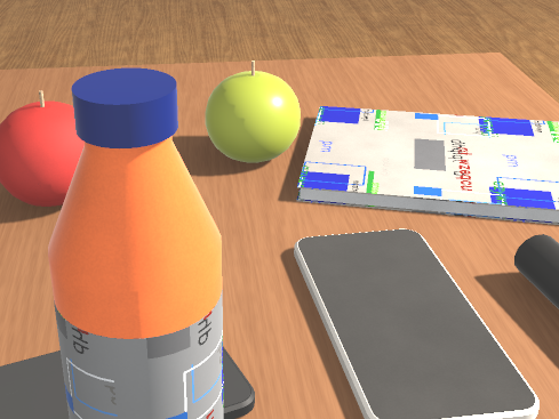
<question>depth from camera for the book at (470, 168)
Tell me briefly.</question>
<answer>From the viewpoint of this photo, the book at (470, 168) is 56.1 centimetres away.</answer>
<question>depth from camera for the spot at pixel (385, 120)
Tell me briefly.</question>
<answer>From the viewpoint of this photo, the spot at pixel (385, 120) is 63.1 centimetres away.</answer>
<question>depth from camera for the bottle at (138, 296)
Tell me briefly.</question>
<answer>From the viewpoint of this photo, the bottle at (138, 296) is 23.4 centimetres away.</answer>
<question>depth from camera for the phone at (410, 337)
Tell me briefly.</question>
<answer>From the viewpoint of this photo, the phone at (410, 337) is 40.2 centimetres away.</answer>
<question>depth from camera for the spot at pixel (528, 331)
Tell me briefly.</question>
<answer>From the viewpoint of this photo, the spot at pixel (528, 331) is 42.3 centimetres away.</answer>
